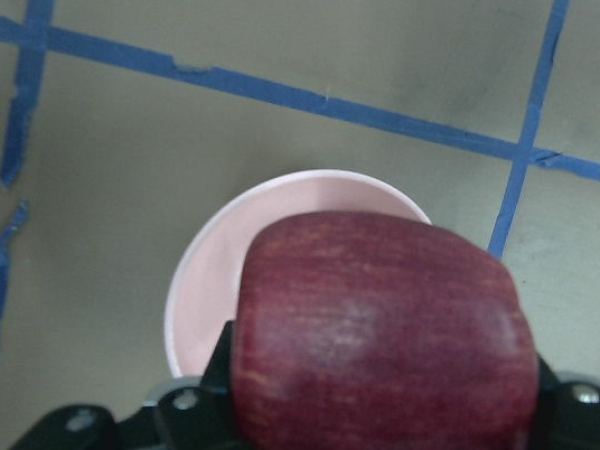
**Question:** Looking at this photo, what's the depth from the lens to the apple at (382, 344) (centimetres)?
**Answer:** About 11.0 cm from the camera.

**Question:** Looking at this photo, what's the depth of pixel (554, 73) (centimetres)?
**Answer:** About 27.7 cm from the camera.

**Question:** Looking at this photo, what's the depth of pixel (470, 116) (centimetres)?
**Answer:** About 27.1 cm from the camera.

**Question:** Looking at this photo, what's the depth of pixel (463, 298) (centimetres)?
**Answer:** About 11.7 cm from the camera.

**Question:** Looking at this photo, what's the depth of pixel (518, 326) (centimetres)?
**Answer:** About 11.9 cm from the camera.

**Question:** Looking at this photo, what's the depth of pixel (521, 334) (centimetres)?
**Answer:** About 11.8 cm from the camera.

